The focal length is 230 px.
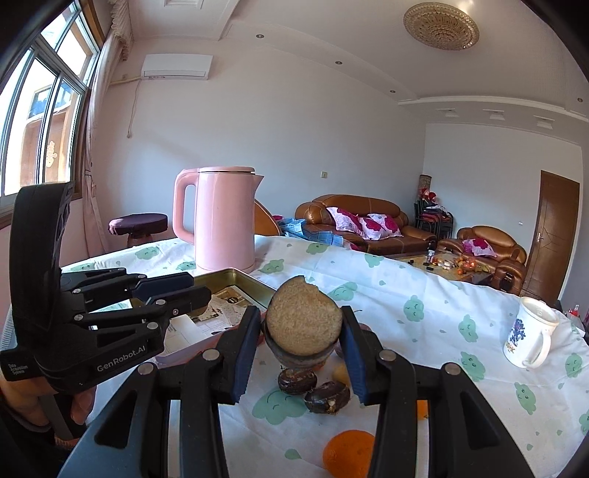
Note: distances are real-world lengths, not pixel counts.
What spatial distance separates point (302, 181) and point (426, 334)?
2775mm

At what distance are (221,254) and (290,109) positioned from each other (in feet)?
9.000

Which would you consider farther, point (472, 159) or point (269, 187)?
point (472, 159)

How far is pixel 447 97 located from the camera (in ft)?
7.946

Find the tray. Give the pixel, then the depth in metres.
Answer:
[236,276], 0.395 metres

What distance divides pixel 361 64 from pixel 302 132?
4.707ft

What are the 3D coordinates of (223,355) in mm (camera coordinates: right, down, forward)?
(-27, 37, 74)

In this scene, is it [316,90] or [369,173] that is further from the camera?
[369,173]

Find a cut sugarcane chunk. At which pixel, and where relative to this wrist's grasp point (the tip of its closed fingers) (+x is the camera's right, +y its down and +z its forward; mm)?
[304, 324], offset (2, -4, -30)

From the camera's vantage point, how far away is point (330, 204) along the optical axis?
2857mm

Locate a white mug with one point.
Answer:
(530, 338)

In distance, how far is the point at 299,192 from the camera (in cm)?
288.3

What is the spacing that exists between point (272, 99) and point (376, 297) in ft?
9.167

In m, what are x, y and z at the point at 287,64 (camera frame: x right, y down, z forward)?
(-0.132, -2.491, 2.213)

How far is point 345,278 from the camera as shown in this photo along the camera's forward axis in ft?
1.516

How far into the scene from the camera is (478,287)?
36.1cm

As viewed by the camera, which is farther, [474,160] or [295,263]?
[474,160]

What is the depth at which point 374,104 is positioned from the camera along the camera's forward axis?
119.35 inches

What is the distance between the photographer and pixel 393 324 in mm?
333

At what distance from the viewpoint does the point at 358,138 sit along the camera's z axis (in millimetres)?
3081
